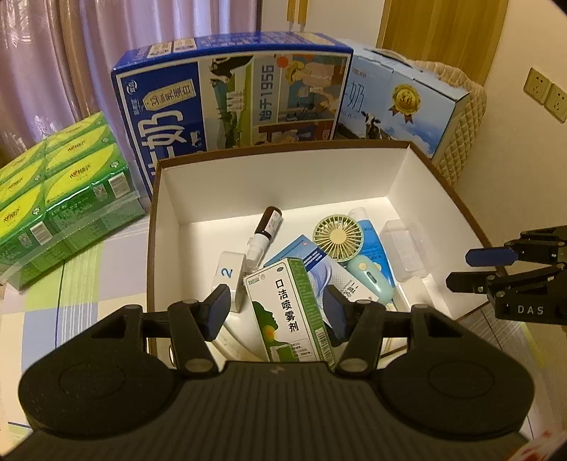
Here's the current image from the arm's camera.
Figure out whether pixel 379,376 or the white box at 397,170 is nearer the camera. pixel 379,376
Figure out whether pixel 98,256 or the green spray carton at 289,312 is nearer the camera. the green spray carton at 289,312
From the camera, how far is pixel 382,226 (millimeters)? 384 mm
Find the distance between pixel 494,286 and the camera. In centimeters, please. 14.4 cm
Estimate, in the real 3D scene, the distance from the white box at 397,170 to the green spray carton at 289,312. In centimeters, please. 28.2 cm
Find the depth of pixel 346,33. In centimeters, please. 49.3 cm
